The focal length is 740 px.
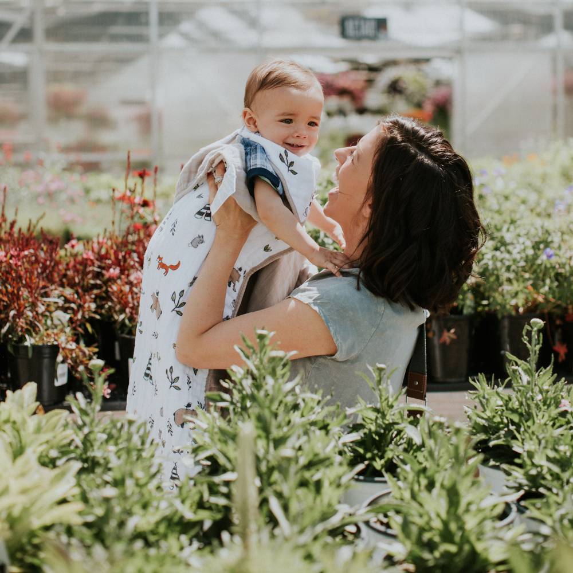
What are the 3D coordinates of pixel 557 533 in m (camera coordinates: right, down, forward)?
(0.31, 0.28, 0.85)

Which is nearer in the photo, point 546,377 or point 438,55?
point 546,377

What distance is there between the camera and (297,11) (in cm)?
1135

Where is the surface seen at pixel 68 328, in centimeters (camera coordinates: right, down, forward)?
(-84, 16, 288)

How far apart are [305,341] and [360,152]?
478 millimetres

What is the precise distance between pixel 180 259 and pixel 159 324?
0.52 feet

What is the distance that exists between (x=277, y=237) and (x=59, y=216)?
11.8ft

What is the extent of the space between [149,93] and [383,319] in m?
10.1

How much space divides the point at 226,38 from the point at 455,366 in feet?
29.8

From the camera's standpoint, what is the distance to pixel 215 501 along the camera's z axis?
872mm

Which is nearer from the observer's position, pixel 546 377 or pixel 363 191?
pixel 546 377

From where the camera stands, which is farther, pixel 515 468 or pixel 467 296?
pixel 467 296

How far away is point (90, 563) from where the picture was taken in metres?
0.72

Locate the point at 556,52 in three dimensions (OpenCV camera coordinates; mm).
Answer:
(4318, -3741, 11875)

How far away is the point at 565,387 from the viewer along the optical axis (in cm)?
122

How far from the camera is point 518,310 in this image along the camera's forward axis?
3328 mm

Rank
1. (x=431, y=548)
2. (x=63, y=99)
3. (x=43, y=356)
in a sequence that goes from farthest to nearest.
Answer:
(x=63, y=99), (x=43, y=356), (x=431, y=548)

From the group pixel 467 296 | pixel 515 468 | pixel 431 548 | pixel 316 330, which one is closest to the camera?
pixel 431 548

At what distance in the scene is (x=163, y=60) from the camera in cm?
1106

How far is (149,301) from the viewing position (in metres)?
1.80

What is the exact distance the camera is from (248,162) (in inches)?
70.6

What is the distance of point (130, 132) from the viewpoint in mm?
11070

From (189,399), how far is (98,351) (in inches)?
63.2
